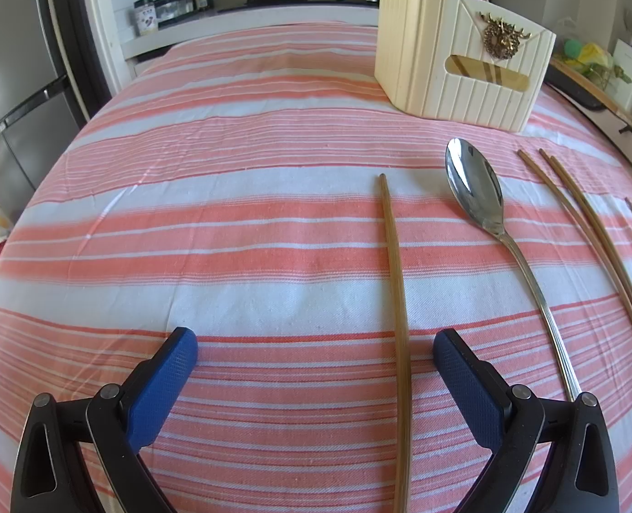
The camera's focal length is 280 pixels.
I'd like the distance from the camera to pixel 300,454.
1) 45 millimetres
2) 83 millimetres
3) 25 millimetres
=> 2
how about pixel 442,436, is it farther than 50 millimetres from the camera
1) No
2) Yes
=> 2
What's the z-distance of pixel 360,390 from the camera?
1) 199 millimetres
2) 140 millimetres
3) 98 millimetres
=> 3
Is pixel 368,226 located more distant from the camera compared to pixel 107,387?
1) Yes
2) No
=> 1
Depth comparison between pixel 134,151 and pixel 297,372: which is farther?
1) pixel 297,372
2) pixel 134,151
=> 2
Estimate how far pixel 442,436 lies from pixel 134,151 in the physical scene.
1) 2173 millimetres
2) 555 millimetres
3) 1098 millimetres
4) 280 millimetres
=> 4
